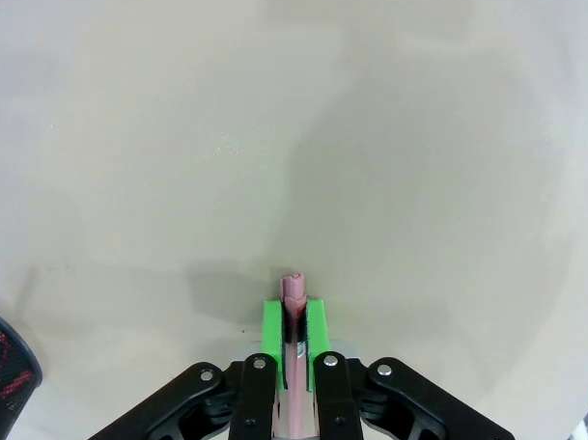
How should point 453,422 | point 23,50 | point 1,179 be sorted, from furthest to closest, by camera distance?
point 1,179, point 23,50, point 453,422

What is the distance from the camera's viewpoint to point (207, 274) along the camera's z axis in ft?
0.50

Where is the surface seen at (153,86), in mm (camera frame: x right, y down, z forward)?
(-53, -50, 118)

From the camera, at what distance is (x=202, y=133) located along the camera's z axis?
0.13 m

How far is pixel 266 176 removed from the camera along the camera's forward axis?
0.13 m

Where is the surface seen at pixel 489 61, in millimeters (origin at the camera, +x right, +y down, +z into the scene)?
(77, -63, 114)

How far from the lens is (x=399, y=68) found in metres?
0.12

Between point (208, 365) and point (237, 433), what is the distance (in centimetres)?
2.7

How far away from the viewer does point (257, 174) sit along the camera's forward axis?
0.13 metres

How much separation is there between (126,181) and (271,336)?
8.5 cm

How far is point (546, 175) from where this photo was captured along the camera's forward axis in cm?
13.3

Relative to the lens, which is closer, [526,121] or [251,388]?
[251,388]

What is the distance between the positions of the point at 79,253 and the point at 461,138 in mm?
178

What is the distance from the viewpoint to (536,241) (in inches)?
5.77

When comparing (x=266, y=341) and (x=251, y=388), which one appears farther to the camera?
(x=266, y=341)

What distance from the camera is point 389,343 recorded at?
169 mm

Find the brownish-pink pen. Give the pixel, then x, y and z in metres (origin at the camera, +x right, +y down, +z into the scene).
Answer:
[293,294], at (0.000, 0.032, 0.149)

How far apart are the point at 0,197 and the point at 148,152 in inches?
3.69
